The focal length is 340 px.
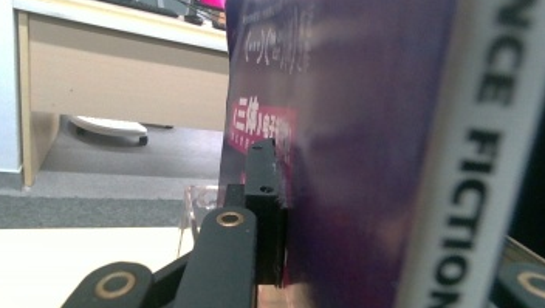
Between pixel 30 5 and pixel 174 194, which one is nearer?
pixel 30 5

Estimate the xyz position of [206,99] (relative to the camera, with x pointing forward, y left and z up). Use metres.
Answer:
(1.402, 0.279, 0.228)

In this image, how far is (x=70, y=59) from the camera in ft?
3.799

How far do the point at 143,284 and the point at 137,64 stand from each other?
1329 mm

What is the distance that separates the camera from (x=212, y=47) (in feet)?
4.244

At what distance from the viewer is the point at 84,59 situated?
3.848ft

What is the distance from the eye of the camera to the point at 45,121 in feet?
4.676

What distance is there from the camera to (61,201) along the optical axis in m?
1.256

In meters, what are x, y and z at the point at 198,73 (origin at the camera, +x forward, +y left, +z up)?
(1.338, 0.298, 0.325)

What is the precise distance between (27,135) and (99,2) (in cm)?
58.3

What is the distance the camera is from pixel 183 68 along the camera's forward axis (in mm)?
1309

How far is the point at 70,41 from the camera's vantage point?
44.47 inches

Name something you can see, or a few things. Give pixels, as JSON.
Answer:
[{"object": "book", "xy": [378, 118]}]

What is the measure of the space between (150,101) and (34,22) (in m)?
0.458

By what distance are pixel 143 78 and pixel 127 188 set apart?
49.6 cm

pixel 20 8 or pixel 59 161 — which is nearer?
pixel 20 8

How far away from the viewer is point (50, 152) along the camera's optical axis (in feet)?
5.039

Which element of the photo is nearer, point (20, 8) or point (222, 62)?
point (20, 8)
